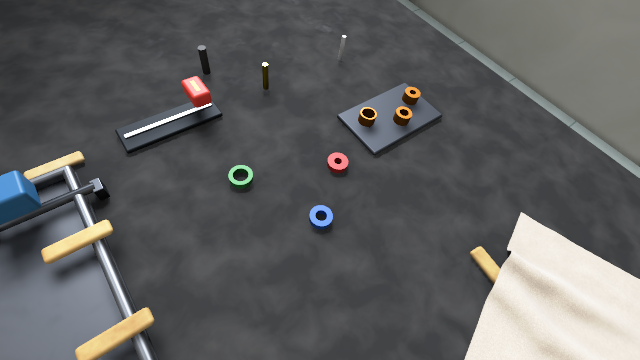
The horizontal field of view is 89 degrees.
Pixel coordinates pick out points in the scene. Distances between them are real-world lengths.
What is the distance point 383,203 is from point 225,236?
0.225 m

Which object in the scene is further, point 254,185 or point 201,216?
point 254,185

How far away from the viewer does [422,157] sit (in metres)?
0.531

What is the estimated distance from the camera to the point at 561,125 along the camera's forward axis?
2.018ft

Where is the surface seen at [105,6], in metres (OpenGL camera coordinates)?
(-0.429, 0.347, -0.649)

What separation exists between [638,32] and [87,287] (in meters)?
2.112

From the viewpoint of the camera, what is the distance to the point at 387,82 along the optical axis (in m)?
0.624

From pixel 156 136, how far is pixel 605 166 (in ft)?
2.461

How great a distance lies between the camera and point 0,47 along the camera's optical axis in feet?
1.818

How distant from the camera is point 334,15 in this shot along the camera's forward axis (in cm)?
72.8

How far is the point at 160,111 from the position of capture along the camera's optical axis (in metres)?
0.519

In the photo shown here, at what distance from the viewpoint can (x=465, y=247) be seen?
45.1 centimetres

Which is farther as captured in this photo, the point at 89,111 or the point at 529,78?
the point at 529,78

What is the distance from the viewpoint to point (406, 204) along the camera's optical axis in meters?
0.478

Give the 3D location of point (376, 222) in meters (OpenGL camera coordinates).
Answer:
(0.079, -0.060, -0.456)

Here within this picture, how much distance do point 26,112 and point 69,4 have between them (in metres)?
0.292

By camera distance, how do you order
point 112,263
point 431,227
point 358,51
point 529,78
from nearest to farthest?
1. point 112,263
2. point 431,227
3. point 358,51
4. point 529,78

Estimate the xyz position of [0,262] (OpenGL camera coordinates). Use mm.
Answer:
(-358, -93, -364)

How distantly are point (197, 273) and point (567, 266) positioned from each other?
1.630 feet

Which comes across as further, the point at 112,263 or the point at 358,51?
the point at 358,51

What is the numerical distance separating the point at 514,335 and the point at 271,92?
503 mm

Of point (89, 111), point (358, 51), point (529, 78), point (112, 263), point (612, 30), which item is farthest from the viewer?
point (529, 78)

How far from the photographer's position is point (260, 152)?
498 mm
